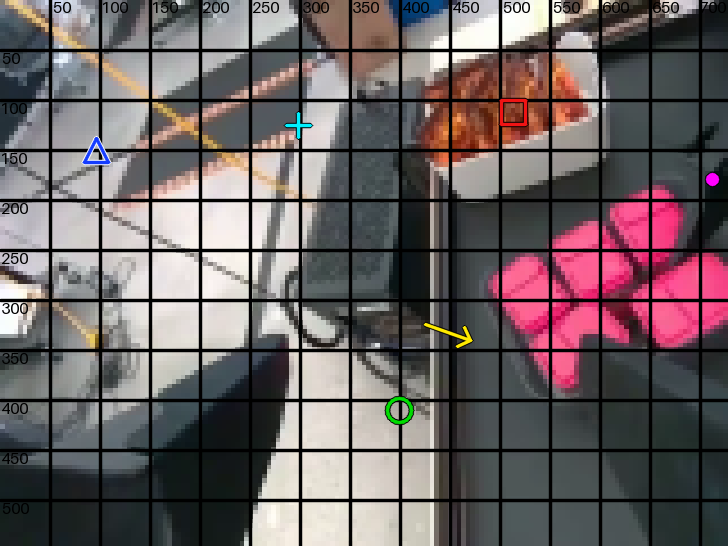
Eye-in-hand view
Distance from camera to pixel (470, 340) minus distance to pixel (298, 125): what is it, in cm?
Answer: about -200 centimetres
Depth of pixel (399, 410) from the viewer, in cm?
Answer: about 144 centimetres
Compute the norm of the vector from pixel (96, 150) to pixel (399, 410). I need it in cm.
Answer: about 342 centimetres
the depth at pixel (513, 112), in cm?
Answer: about 51 centimetres
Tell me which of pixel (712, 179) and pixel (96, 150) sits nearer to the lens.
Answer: pixel (712, 179)
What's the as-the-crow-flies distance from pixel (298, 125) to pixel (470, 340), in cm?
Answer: about 220 centimetres
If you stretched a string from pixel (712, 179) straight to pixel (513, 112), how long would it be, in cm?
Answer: about 23 centimetres
